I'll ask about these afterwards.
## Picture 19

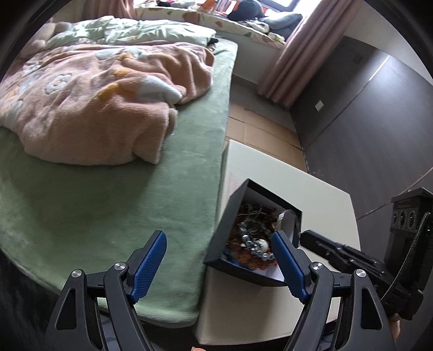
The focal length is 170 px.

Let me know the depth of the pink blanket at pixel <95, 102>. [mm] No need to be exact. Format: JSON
{"answer_mm": 154}
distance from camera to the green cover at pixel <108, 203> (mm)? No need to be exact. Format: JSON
{"answer_mm": 194}
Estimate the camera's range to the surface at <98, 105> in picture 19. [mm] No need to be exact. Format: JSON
{"answer_mm": 157}
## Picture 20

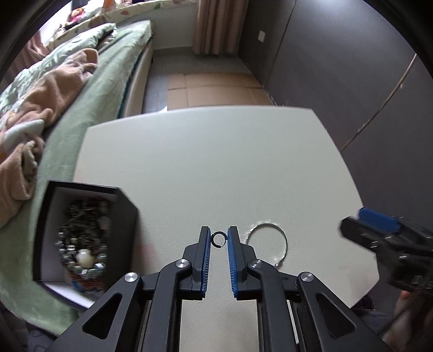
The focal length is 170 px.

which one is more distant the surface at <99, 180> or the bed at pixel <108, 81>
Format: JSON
{"answer": "bed at pixel <108, 81>"}
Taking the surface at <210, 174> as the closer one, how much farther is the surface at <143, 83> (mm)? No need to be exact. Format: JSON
{"answer_mm": 519}
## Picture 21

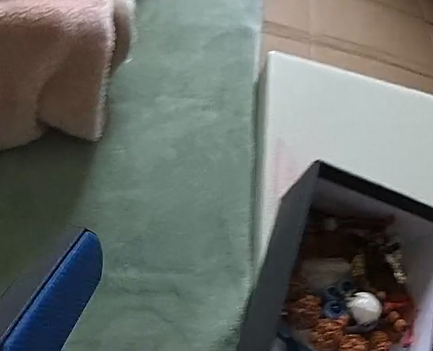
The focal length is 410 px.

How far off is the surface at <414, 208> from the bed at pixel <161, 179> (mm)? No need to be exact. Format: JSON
{"answer_mm": 159}
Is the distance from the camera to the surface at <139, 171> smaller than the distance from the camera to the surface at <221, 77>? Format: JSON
{"answer": true}
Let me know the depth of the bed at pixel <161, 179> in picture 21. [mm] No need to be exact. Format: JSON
{"answer_mm": 266}
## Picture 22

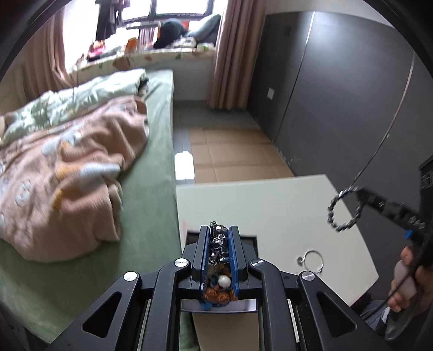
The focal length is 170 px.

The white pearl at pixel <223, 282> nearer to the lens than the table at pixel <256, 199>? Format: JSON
{"answer": true}
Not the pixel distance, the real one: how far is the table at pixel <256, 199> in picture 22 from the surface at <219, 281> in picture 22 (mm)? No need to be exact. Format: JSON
{"answer_mm": 203}
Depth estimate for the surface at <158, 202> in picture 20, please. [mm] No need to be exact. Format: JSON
{"answer_mm": 178}
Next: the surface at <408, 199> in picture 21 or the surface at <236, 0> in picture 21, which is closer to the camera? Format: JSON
{"answer": "surface at <408, 199> in picture 21"}
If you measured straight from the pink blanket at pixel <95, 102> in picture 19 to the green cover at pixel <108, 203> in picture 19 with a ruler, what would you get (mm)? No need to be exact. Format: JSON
{"answer_mm": 139}
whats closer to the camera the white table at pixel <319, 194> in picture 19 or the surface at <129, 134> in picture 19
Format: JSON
{"answer": "surface at <129, 134> in picture 19"}
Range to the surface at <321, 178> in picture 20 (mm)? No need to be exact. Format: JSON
{"answer_mm": 215}
